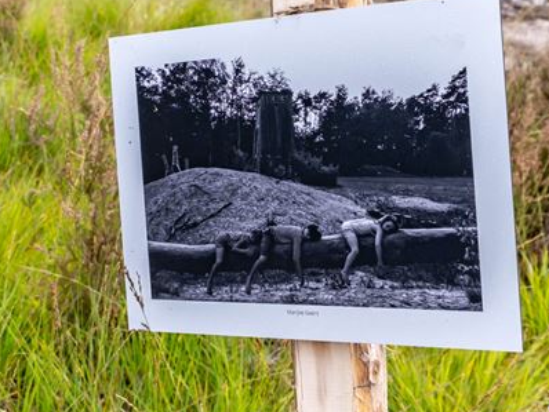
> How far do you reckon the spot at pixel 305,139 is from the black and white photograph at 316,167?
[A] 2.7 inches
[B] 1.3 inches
[B]
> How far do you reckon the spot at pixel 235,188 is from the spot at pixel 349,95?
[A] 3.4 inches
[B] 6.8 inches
[B]
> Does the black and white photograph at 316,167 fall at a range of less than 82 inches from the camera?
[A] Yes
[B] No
[A]
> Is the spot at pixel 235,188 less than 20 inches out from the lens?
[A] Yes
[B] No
[B]
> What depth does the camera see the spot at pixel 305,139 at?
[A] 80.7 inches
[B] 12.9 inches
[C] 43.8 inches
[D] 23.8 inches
[C]
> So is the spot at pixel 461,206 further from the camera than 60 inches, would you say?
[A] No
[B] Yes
[A]
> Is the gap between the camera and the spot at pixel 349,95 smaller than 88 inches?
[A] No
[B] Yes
[B]
